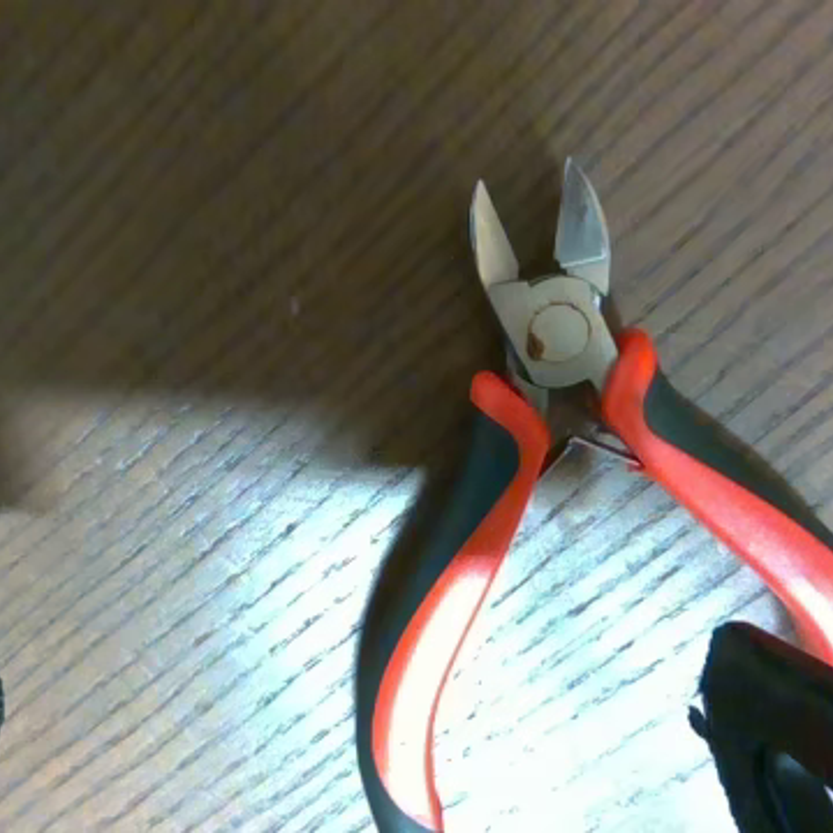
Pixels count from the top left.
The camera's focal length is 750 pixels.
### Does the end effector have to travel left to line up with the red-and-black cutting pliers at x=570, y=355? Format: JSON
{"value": false}

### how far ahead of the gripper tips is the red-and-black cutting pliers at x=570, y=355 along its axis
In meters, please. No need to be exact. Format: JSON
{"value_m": 0.03}

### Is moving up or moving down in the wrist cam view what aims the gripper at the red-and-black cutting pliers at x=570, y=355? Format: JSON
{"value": "up"}

